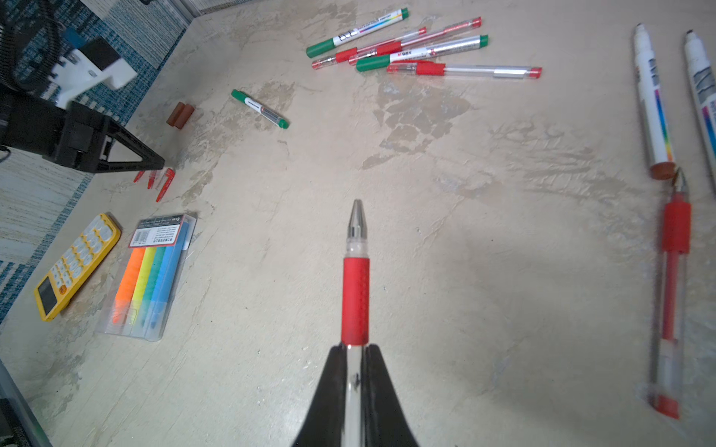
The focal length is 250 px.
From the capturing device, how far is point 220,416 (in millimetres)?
221

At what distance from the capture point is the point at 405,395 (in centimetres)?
17.6

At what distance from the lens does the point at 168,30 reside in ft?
2.02

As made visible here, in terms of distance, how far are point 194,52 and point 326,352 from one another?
0.62 metres

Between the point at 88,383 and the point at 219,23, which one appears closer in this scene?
the point at 88,383

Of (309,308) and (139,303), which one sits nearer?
(309,308)

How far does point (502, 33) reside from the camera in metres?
0.26

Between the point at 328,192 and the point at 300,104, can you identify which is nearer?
the point at 328,192

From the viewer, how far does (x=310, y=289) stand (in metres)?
0.23

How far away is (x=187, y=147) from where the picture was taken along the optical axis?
400 mm

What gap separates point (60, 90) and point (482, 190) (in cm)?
46.9

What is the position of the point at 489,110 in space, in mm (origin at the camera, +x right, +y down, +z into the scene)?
(124, -94, 231)

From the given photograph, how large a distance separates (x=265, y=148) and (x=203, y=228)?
4.81 inches

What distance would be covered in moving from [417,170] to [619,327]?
0.546 ft

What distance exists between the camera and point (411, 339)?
188mm

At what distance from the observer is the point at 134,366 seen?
27.8 centimetres

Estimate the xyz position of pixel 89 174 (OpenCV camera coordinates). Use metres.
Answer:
(-0.564, -0.091, 0.538)

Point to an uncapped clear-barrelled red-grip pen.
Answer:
(355, 294)
